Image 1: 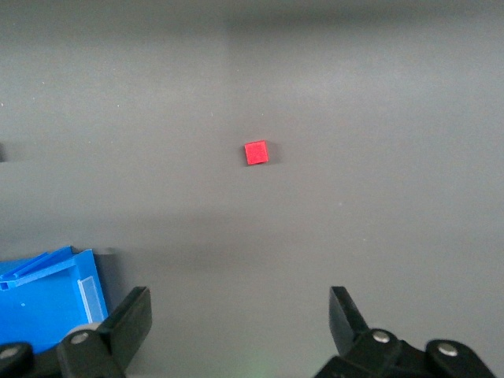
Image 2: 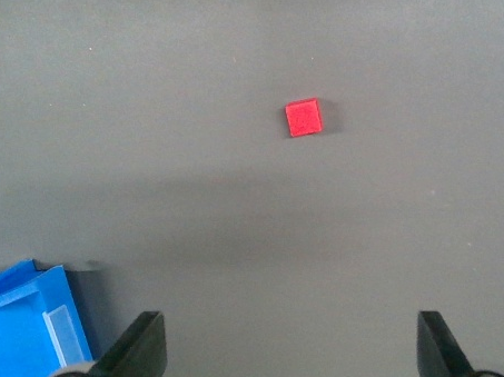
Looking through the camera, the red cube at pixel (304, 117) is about 20 inches away.
